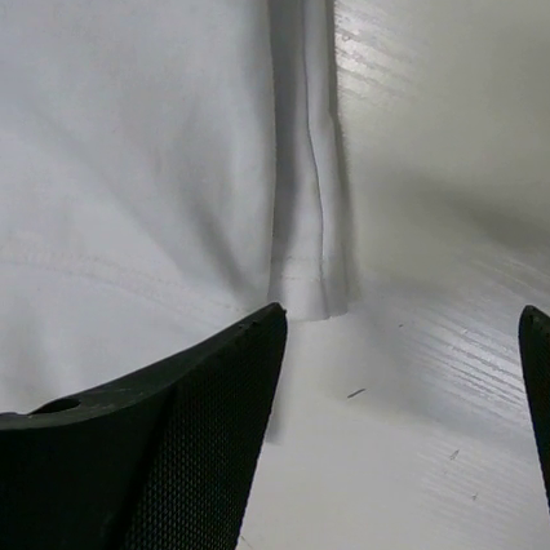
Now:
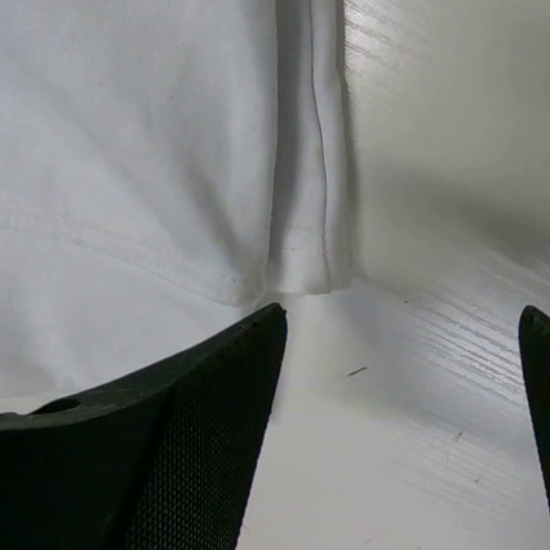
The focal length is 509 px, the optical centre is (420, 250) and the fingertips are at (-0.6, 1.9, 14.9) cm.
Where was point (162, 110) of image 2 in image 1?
[170, 155]
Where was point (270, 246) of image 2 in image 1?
[271, 277]
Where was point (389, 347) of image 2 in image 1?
[386, 369]
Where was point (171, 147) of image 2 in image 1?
[178, 189]
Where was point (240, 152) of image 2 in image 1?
[242, 192]
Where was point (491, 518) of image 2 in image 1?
[489, 533]
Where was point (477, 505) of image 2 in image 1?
[475, 521]
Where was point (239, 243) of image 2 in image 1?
[242, 275]
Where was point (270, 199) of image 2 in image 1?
[270, 234]
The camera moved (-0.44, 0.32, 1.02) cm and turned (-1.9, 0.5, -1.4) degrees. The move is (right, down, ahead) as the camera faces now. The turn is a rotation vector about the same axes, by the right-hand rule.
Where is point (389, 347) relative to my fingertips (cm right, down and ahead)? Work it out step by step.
In image 1: (386, 369)
Lens distortion: small
Corrected for the turn = (386, 369) rotated by (1.9, -0.5, 1.4) degrees = (379, 350)
Disparity in x = 379 - 389 = -10 px
Pixels from centre = 379 - 420 = -41 px
Depth = (focal length · move right - pixels from centre · move ahead) / disparity = (509 · (-0.44) - (-41) · 1.02) / (-10) = (-223.96 - (-41.82)) / (-10) = -182.14 / (-10) = 18.2 cm
Right of the camera = (x - centre x) · depth / focal length = (389 - 420) · 18.2 / 509 = -1.1 cm
Down from the camera = (y - centre y) · depth / focal length = (347 - 250) · 18.2 / 509 = 3.5 cm
Offset = (right, down, depth) - fingertips = (-1.1, 3.5, 18.2) - (-0.6, 1.9, 14.9) = (-0.5, 1.6, 3.3) cm
Is that point where the fingertips would close? no
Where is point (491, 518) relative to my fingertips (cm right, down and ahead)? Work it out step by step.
In image 1: (489, 533)
Lens distortion: small
Corrected for the turn = (489, 533) rotated by (1.9, -0.5, 1.4) degrees = (477, 513)
Disparity in x = 477 - 491 = -14 px
Pixels from centre = 477 - 420 = 57 px
Depth = (focal length · move right - pixels from centre · move ahead) / disparity = (509 · (-0.44) - 57 · 1.02) / (-14) = (-223.96 - 58.14) / (-14) = -282.1 / (-14) = 20.2 cm
Right of the camera = (x - centre x) · depth / focal length = (491 - 420) · 20.2 / 509 = 2.8 cm
Down from the camera = (y - centre y) · depth / focal length = (518 - 250) · 20.2 / 509 = 10.6 cm
Offset = (right, down, depth) - fingertips = (2.8, 10.6, 20.2) - (-0.6, 1.9, 14.9) = (3.4, 8.7, 5.3) cm
Is that point where the fingertips would close? no
